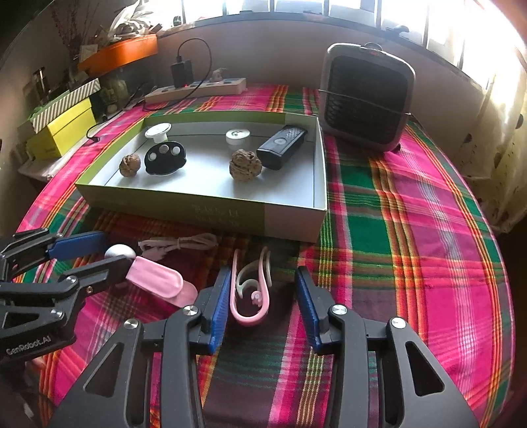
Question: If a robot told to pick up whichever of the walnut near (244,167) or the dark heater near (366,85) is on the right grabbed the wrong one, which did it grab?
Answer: the walnut

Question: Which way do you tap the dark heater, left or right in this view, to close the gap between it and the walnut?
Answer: left

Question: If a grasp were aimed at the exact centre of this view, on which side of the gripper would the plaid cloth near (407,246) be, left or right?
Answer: right

